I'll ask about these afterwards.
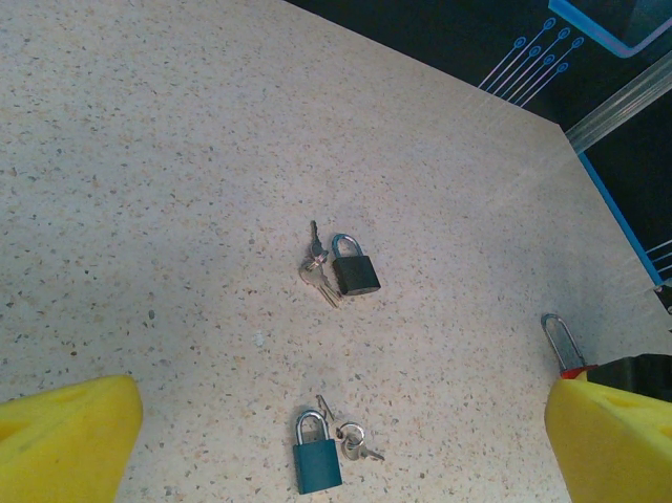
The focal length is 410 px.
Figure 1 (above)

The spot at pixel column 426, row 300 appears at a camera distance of 34.7 centimeters.
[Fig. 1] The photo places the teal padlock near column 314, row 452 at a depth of 22.5 centimeters.
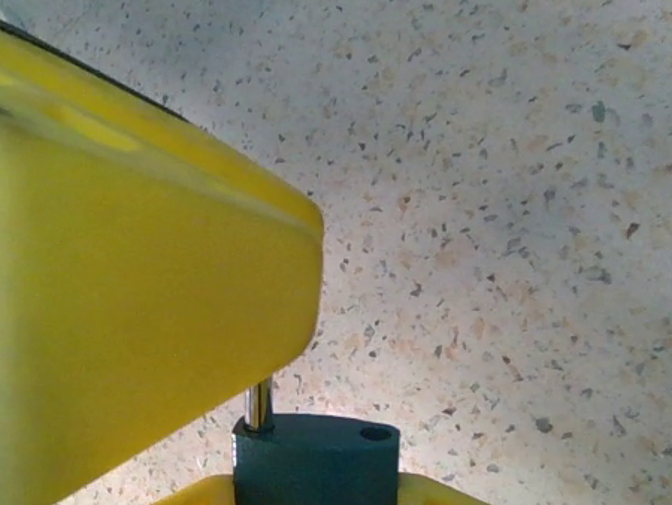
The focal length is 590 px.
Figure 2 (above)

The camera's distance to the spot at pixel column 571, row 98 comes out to 14.6 centimeters.
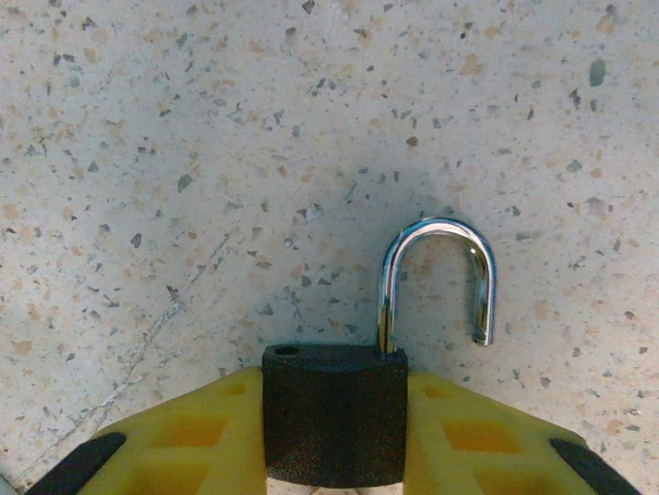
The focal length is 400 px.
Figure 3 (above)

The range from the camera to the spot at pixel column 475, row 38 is 8.7 centimeters.
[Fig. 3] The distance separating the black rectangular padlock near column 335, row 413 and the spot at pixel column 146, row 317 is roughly 5.4 centimeters.
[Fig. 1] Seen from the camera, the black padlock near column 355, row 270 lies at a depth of 30.8 centimeters.
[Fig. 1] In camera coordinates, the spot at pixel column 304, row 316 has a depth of 27.9 centimeters.
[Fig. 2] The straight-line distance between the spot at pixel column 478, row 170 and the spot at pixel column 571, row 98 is 2.7 centimeters.
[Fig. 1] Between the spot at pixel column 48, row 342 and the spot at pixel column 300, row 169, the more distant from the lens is the spot at pixel column 300, row 169.
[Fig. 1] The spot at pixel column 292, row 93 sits 40.1 centimeters from the camera.
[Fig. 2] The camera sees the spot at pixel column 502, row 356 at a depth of 14.3 centimeters.
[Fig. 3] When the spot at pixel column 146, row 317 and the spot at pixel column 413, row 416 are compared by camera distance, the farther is the spot at pixel column 146, row 317.
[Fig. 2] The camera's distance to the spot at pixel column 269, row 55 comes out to 20.2 centimeters.
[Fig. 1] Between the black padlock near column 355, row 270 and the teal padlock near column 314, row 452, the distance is 13.0 centimeters.
